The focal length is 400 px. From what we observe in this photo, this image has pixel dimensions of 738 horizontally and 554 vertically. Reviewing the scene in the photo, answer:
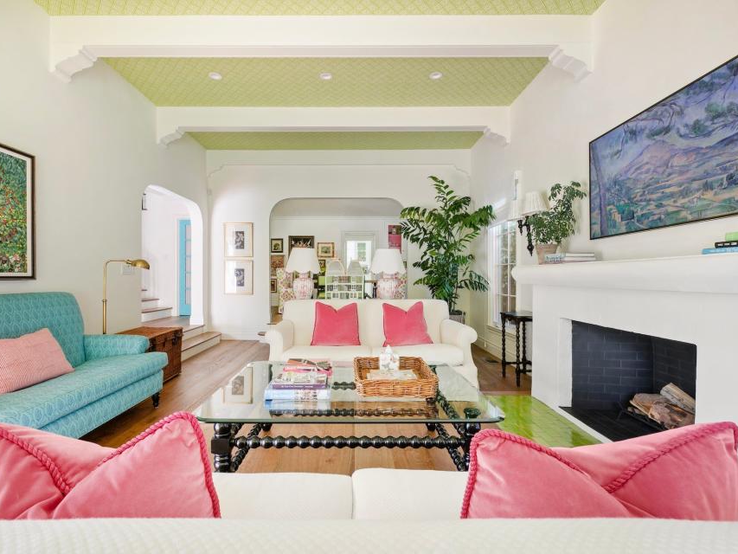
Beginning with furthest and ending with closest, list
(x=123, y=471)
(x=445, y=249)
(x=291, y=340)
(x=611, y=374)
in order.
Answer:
(x=445, y=249)
(x=291, y=340)
(x=611, y=374)
(x=123, y=471)

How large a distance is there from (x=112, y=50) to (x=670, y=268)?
4.03m

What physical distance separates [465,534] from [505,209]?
4794 millimetres

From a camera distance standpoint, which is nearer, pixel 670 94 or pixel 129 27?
pixel 670 94

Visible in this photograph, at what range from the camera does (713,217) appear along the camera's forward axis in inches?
77.7

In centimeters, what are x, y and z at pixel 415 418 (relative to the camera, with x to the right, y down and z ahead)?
(20, 62, 174)

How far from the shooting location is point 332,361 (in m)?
3.09

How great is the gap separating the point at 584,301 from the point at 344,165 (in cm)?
448

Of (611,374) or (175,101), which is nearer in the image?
(611,374)

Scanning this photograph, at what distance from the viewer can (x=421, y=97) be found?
4.47 m

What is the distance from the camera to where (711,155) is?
6.48ft

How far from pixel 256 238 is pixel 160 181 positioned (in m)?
1.89

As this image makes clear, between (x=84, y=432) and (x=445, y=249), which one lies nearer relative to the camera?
(x=84, y=432)

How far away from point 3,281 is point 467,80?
431 centimetres

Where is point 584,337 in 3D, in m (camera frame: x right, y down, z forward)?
(1.59, 0.44, 3.00)

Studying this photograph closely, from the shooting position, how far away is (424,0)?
2.91 metres

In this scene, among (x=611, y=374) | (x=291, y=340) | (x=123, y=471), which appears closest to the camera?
(x=123, y=471)

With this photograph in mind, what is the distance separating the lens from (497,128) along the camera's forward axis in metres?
4.78

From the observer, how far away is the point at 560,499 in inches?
22.6

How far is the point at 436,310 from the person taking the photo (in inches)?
153

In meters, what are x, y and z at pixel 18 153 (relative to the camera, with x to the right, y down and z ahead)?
(-2.43, -0.86, 2.64)

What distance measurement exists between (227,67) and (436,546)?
4.26m

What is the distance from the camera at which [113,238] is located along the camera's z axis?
12.4 feet
